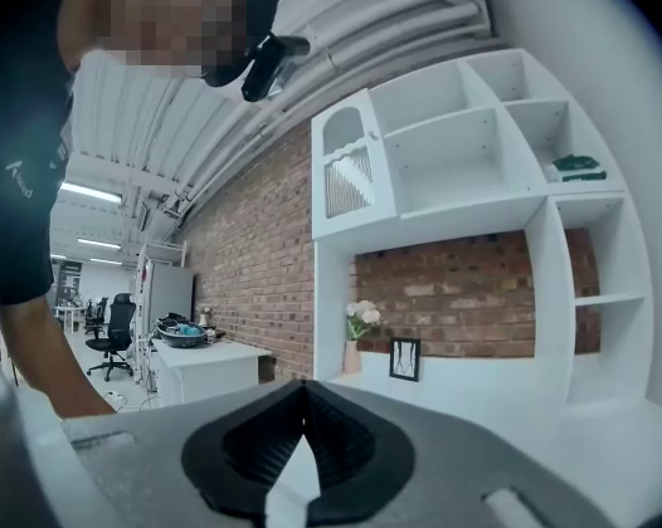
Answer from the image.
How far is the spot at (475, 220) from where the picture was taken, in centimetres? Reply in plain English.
Somewhere near 54.1cm.
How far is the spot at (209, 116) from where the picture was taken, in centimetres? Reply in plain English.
Somewhere near 157.7cm.
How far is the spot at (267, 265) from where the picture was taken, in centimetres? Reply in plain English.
Somewhere near 138.3cm.
